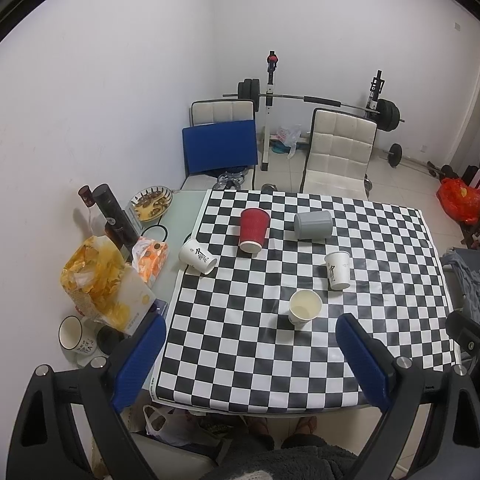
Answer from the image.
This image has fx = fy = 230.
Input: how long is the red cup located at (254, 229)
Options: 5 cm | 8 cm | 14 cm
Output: 14 cm
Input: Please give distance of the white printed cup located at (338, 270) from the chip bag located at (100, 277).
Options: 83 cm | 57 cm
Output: 57 cm
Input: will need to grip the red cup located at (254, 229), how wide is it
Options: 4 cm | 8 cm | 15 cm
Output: 8 cm
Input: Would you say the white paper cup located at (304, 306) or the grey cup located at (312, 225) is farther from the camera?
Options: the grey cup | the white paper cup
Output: the grey cup
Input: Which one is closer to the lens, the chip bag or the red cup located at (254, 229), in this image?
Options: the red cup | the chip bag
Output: the chip bag
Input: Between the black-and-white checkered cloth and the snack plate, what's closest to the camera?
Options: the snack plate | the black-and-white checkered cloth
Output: the black-and-white checkered cloth
